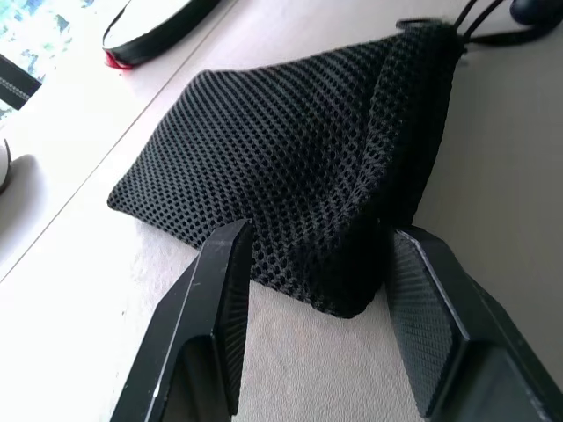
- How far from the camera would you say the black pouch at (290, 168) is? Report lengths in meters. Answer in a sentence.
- The distance between the lens and the black pouch at (290, 168) is 0.133 metres.
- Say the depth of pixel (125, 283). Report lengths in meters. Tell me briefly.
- The scene depth at pixel (125, 283) is 0.184 metres.
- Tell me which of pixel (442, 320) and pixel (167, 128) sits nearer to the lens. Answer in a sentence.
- Of pixel (442, 320) and pixel (167, 128), the lower depth value goes to pixel (442, 320).
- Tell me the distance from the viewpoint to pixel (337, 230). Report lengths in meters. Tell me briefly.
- The range from the camera to pixel (337, 230) is 0.099 metres.
